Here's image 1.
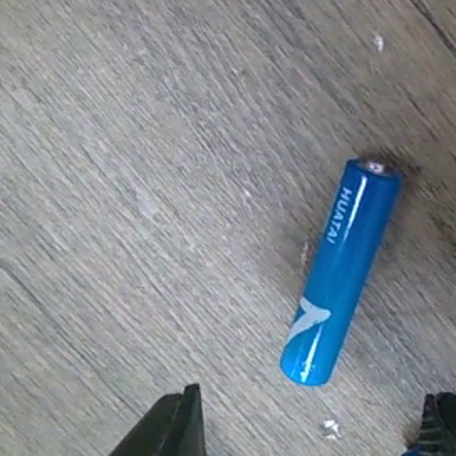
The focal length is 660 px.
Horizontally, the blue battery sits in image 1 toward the right.
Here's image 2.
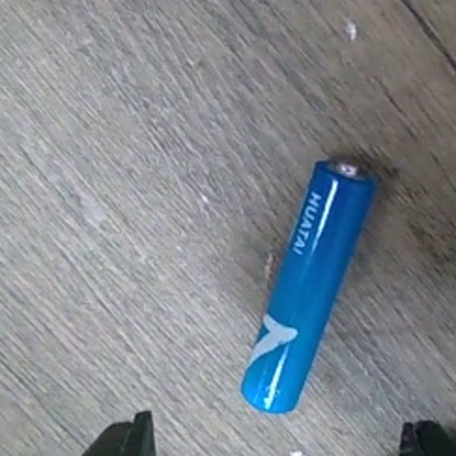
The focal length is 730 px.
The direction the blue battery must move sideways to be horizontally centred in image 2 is left.
